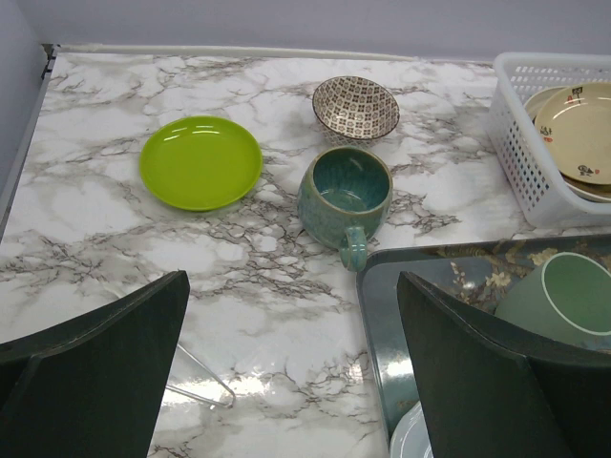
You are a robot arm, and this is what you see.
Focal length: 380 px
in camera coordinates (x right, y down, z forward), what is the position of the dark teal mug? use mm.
(47, -45, 473)

